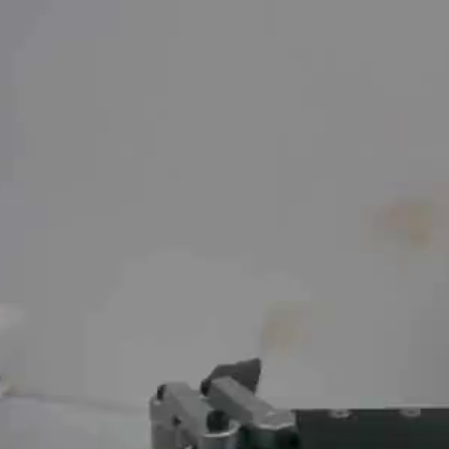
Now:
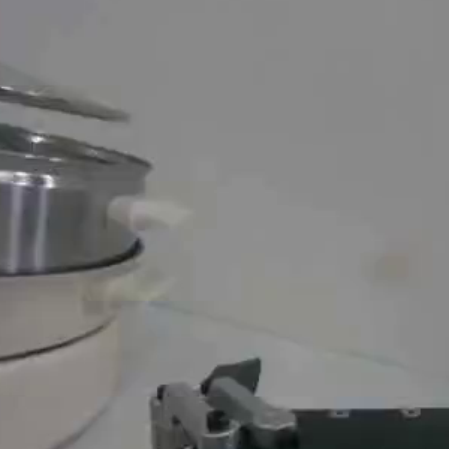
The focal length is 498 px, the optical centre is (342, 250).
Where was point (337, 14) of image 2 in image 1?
[198, 88]
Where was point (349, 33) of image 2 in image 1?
[211, 106]
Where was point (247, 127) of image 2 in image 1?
[114, 204]
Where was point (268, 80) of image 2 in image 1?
[132, 155]
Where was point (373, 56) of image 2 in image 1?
[237, 127]
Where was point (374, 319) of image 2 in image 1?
[262, 387]
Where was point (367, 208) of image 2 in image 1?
[244, 276]
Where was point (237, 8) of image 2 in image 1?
[95, 85]
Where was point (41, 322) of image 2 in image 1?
out of view
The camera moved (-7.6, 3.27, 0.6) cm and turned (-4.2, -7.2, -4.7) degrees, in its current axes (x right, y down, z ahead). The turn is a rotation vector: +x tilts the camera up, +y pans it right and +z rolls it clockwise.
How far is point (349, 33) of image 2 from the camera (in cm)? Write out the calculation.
Same point in image 1: (211, 106)
Lens distortion: small
Corrected for the turn = (211, 106) rotated by (4.2, 7.2, 4.7) degrees = (287, 62)
Disparity in x = 287 - 349 = -62 px
Pixels from centre = 287 - 342 = -55 px
Depth = (focal length * move right - pixels from centre * move ahead) / disparity = (498 * (-7.6) - (-55) * 0.6) / (-62) = (-3784.8 - (-33)) / (-62) = -3751.8 / (-62) = 60.5 cm
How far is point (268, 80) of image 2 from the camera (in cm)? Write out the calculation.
Same point in image 1: (132, 155)
Lens distortion: small
Corrected for the turn = (132, 155) rotated by (4.2, 7.2, 4.7) degrees = (209, 107)
Disparity in x = 209 - 268 = -59 px
Pixels from centre = 209 - 342 = -133 px
Depth = (focal length * move right - pixels from centre * move ahead) / disparity = (498 * (-7.6) - (-133) * 0.6) / (-59) = (-3784.8 - (-79.8)) / (-59) = -3705 / (-59) = 62.8 cm
